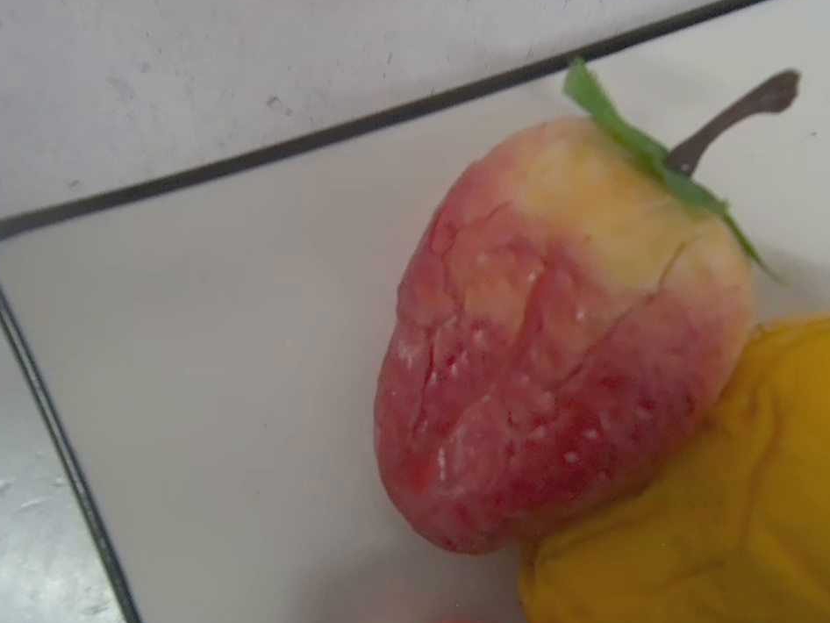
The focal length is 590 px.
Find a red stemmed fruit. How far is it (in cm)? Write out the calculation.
Position in the image: (553, 345)
Opposite edges: (410, 524), (663, 190)
Span in the image = √((663 − 410)² + (524 − 190)²) = 419 px
Real span ≈ 6.4 cm
Depth = focal length × real span / span in the image = 590 × 6.4 / 419 = 9.0 cm
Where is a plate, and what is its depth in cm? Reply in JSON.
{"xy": [211, 310], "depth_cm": 12.8}
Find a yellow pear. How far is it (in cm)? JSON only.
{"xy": [829, 507], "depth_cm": 8.2}
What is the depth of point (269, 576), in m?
0.129
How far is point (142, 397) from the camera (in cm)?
12.6
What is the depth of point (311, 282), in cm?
13.0
